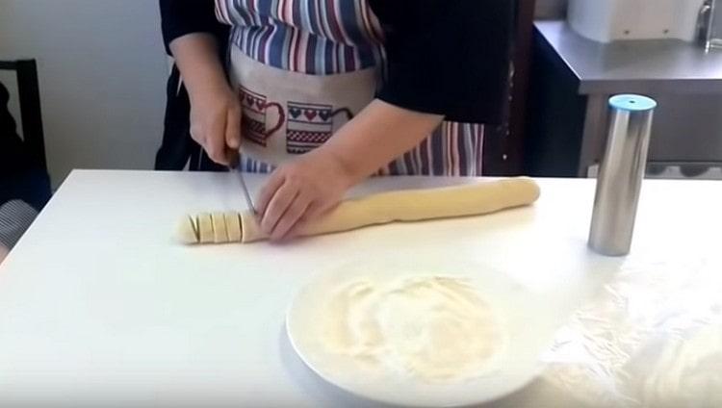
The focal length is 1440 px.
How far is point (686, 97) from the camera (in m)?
2.590
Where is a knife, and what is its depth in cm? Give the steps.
Position in the image: (243, 184)
Endpoints: (233, 161), (255, 214)
Size in the image = √((255 − 233)² + (214 − 161)²) = 57 px
Actual size ≈ 8.0 cm
Depth = focal length × actual size ÷ size in the image = 1440 × 8.0 ÷ 57 = 202.1 cm
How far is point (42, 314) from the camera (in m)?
1.629
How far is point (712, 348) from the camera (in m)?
1.556
